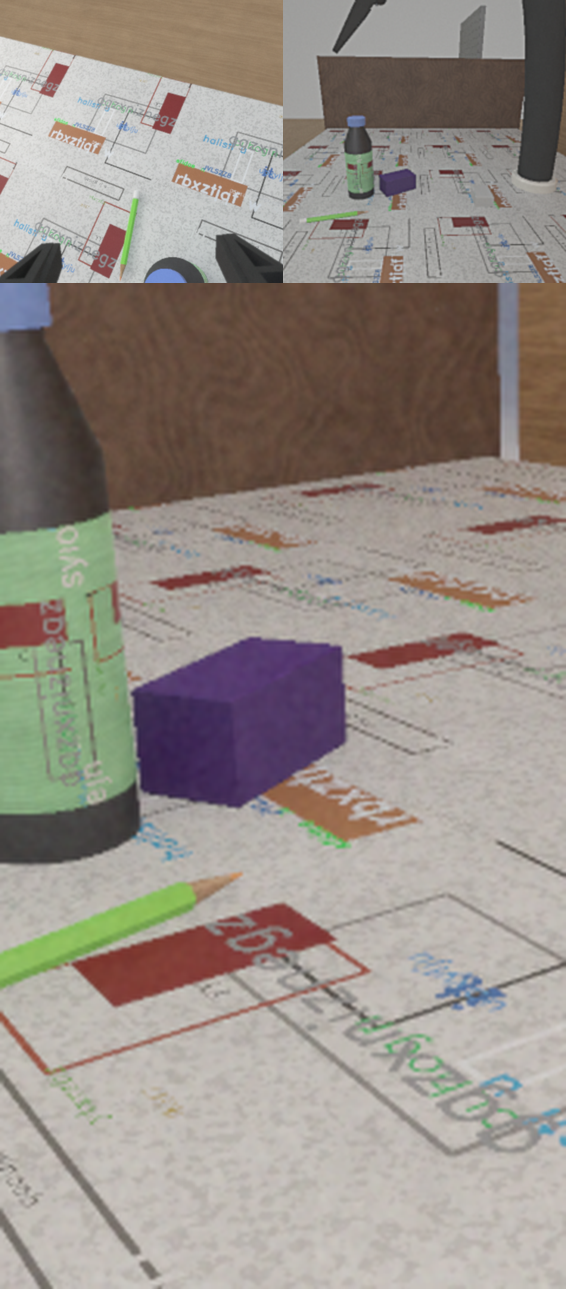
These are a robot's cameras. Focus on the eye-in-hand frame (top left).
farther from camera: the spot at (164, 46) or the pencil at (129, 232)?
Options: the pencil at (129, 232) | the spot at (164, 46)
the spot at (164, 46)
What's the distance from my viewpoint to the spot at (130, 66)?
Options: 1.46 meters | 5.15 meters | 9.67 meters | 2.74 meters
1.46 meters
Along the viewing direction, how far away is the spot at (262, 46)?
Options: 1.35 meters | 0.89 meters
1.35 meters
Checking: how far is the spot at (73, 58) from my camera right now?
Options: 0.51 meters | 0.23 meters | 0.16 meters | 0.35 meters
0.51 meters
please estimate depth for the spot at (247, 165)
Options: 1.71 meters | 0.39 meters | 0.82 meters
0.39 meters
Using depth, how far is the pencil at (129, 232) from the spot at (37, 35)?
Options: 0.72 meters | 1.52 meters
1.52 meters
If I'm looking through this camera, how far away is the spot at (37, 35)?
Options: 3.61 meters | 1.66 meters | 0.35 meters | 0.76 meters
1.66 meters
